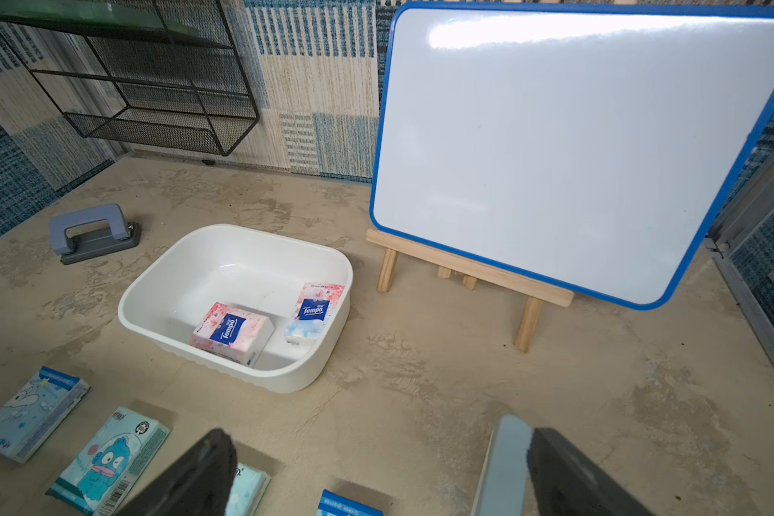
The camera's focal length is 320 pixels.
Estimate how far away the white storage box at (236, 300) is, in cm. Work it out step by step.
Physical size ≈ 17.6 cm
Edge pixels: (211, 368), (263, 231)
Apparent size = √((263 − 211)² + (368 − 231)²) = 147 px
Depth = focal length × physical size / apparent size = 320 × 17.6 / 147 = 38.3 cm
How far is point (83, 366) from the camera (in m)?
0.376
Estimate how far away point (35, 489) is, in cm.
29.3
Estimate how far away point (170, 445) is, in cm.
31.4
